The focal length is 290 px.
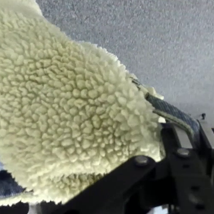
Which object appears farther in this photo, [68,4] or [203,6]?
[203,6]

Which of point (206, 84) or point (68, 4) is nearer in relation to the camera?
point (68, 4)

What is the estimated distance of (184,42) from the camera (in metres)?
2.538

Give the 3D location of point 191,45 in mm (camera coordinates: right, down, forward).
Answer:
(780, -570, 2615)

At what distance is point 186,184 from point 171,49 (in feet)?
8.602

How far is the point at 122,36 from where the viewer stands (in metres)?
2.228

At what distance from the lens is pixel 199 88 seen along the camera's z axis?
145.21 inches

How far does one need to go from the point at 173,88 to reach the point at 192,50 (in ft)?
2.623

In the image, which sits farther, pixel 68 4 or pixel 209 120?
pixel 209 120

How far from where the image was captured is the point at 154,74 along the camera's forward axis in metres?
2.949

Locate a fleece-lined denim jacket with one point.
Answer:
[60,96]

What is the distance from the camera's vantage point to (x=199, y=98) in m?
4.039

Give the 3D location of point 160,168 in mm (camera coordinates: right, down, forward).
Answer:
(22, 26, 120)

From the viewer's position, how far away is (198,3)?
2.085m

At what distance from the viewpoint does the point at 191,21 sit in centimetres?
227.5

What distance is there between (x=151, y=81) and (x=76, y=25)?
1324 mm

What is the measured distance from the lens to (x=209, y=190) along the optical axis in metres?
0.091

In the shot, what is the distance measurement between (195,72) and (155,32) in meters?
1.111
